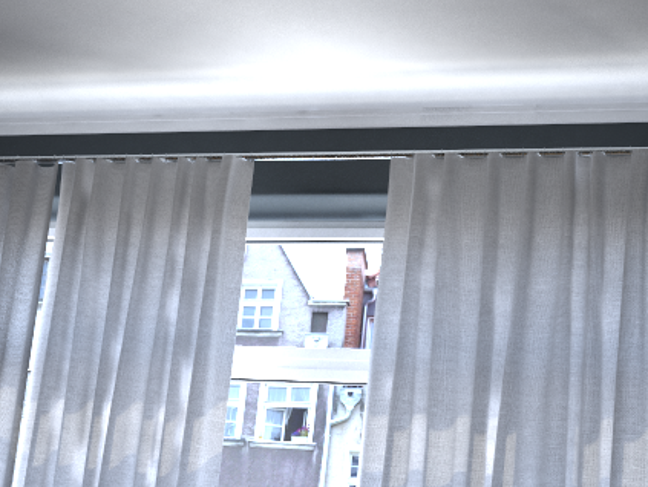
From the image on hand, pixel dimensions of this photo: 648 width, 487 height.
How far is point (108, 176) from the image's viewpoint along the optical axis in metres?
4.41

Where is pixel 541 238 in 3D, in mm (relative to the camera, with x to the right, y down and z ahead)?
(629, -15, 3921)

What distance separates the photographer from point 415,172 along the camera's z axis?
405cm

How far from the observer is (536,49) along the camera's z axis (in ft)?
12.7

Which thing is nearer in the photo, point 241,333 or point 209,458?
point 209,458

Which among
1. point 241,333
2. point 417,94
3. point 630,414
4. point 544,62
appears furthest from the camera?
point 241,333

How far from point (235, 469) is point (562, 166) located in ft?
4.72

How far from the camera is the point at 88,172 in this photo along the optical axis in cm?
443

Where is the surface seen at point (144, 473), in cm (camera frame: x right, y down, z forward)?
(-53, 68, 400)

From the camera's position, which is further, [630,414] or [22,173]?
[22,173]

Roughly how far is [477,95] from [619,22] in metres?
0.64

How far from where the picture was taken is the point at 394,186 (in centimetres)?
411

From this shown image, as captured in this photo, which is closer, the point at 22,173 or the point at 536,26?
the point at 536,26

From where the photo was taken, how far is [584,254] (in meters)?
3.86

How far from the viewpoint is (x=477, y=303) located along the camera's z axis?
392 cm

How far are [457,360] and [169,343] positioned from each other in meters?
0.91

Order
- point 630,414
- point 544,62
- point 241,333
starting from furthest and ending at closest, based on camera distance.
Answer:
point 241,333 → point 544,62 → point 630,414

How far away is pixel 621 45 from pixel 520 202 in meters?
0.53

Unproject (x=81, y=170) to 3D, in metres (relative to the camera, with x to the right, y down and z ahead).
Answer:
(-0.78, -0.23, 4.41)

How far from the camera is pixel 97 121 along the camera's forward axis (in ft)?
15.4

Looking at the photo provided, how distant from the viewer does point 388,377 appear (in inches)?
154

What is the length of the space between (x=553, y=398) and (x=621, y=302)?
33 centimetres

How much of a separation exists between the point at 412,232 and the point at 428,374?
0.42m
